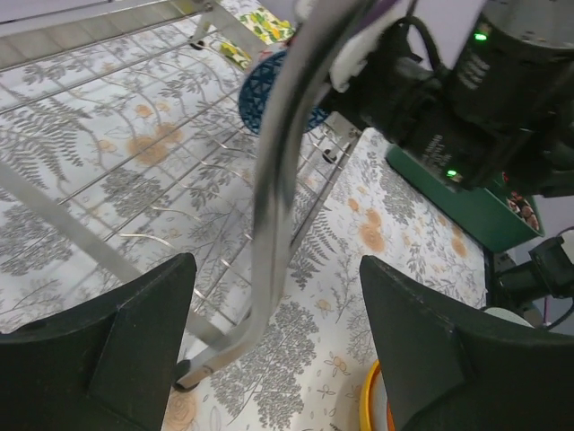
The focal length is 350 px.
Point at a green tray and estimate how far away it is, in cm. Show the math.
Location: (481, 211)
Edge pixels: (395, 169), (536, 236)
Size in pixels = sqrt((536 - 395)**2 + (236 - 169)**2) = 156 px
Real size ~ 26.6 cm
Distance = focal length * real size / size in pixels = 350 * 26.6 / 156 = 59.7 cm
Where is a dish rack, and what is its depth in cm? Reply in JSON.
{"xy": [130, 170], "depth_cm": 34.9}
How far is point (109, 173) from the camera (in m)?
0.34
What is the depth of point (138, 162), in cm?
36.0
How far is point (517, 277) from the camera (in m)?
0.58
